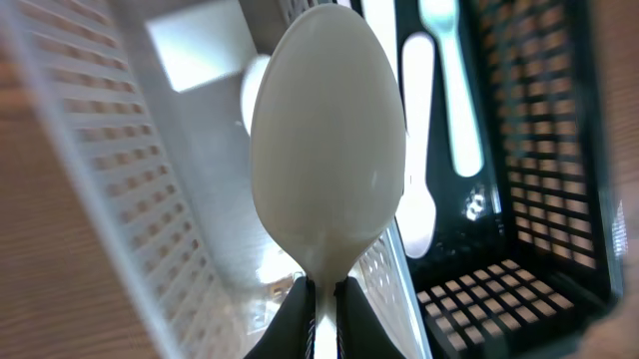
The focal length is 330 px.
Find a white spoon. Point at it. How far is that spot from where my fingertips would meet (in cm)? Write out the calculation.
Where the fingertips would meet: pixel (319, 294), depth ≈ 9.5 cm
White spoon: pixel (415, 209), depth ≈ 23.8 cm
Forward = object depth - fingertip depth = 23.8 - 9.5 = 14.3 cm
Right of the fingertips ≈ 6.9 cm
Down from the fingertips ≈ -1.2 cm
Straight-line distance = √(forward² + right² + down²) = √(14.3² + 6.9² + (-1.2)²) = 15.9 cm
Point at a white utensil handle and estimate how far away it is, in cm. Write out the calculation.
Position in the image: (462, 120)
Edges: (446, 33), (470, 176)
Apparent span = √((470 - 446)² + (176 - 33)²) = 145 px
True span ≈ 10.2 cm
Distance = focal length × true span / apparent span = 330 × 10.2 / 145 = 23.2 cm
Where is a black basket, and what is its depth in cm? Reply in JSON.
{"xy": [515, 274], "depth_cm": 23.2}
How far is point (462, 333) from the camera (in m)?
0.201
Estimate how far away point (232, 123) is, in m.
0.224
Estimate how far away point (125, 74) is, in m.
0.195
